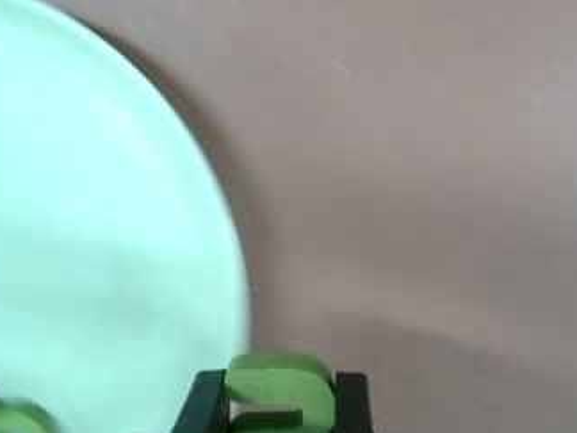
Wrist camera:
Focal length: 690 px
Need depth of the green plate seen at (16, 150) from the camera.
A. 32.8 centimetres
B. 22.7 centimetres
B.

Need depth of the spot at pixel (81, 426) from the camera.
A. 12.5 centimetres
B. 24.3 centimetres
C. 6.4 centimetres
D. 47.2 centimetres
B.

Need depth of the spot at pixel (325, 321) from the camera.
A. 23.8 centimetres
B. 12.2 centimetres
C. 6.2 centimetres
A.

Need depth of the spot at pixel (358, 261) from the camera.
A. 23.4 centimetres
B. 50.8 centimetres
A.

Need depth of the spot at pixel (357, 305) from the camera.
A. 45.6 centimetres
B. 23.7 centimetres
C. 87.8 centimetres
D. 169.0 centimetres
B.

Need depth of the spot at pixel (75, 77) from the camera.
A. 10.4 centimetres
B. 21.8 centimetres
B.

